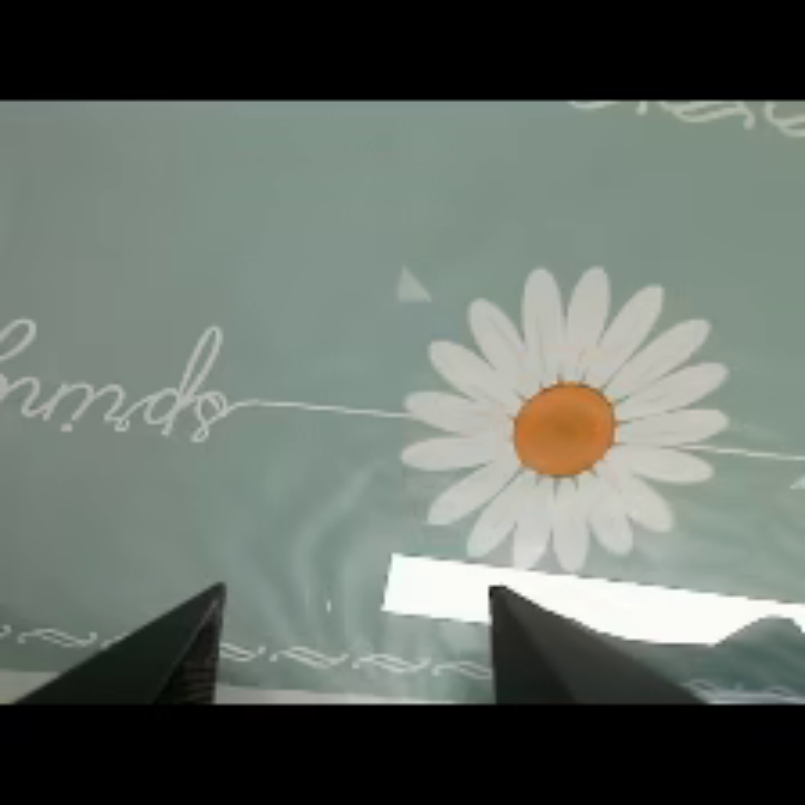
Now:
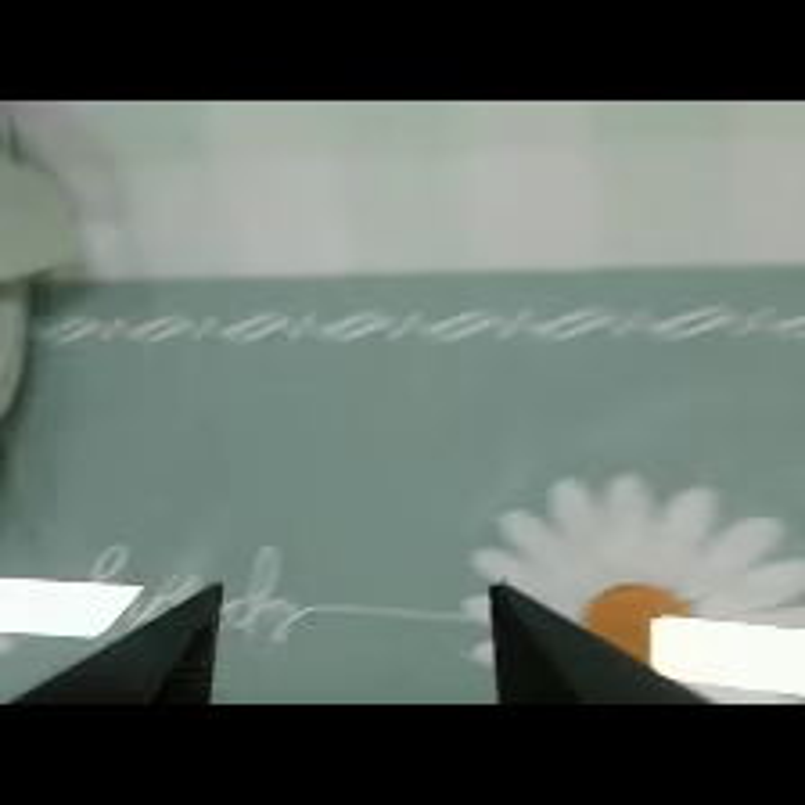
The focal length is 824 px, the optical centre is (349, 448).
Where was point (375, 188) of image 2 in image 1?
out of view
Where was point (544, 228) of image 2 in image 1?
out of view
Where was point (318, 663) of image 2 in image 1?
[245, 464]
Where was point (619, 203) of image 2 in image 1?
out of view
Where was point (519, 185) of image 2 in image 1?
out of view
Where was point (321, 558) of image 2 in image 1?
[263, 347]
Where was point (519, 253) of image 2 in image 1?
out of view
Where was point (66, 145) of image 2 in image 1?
out of view
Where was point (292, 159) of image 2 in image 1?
out of view
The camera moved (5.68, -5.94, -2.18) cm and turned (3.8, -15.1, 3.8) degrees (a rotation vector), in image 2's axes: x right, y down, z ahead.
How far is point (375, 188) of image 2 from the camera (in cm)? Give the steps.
In image 1: out of view, so can't triangulate
Depth by eye ≈ 28.2 cm
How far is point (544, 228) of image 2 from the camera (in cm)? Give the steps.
In image 1: out of view, so can't triangulate
Depth by eye ≈ 27.7 cm
